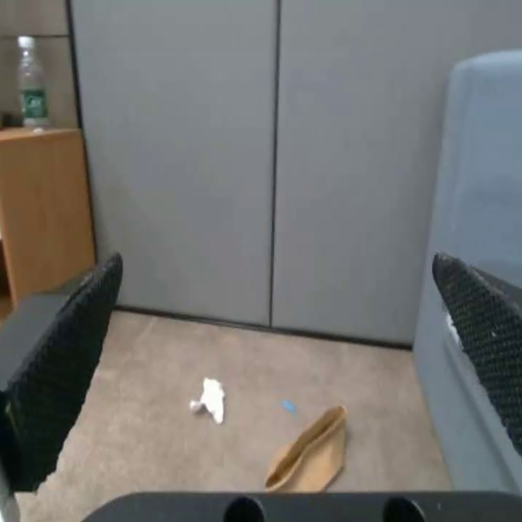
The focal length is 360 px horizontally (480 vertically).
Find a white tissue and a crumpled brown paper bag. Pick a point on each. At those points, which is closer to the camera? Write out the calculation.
White tissue: pixel (211, 399), depth ≈ 84.7 cm
Crumpled brown paper bag: pixel (311, 460), depth ≈ 70.0 cm
Depths: 70.0 < 84.7
Answer: crumpled brown paper bag
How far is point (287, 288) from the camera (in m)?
1.05
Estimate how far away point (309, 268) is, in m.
1.02
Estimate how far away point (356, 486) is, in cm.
68.1
